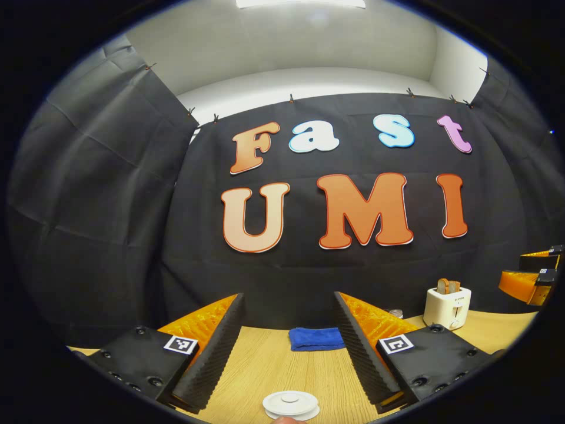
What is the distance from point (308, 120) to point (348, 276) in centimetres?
88.4

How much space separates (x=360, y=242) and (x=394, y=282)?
22.1 cm

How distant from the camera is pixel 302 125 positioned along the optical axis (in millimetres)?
895

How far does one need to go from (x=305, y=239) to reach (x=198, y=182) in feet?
2.135

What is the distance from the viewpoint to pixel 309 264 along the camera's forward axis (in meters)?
0.669

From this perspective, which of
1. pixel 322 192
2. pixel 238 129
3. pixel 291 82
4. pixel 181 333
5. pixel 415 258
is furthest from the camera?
pixel 291 82

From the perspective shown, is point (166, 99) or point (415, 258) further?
point (166, 99)

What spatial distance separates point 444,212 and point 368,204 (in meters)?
0.332

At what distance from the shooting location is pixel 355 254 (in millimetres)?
631

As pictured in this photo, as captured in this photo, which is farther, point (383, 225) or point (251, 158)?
point (251, 158)

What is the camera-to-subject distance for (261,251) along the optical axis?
28.81 inches

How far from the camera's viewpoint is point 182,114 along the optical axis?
983mm

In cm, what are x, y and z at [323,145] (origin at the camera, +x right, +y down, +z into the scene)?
(19.2, -35.4, 81.2)

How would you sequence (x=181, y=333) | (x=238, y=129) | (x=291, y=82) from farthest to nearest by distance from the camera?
(x=291, y=82)
(x=238, y=129)
(x=181, y=333)

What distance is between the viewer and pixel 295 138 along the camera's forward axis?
2.874ft

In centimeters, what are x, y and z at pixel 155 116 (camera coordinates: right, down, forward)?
(-70.0, -59.7, 72.9)

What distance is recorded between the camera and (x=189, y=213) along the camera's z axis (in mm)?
859

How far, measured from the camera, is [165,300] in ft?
2.302

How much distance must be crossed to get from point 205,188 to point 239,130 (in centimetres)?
44.7

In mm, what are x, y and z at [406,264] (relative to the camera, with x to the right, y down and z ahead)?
(445, 215, 547)

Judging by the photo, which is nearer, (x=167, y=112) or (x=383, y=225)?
(x=383, y=225)

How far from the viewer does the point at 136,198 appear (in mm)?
619

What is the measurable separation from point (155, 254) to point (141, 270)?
0.158 metres
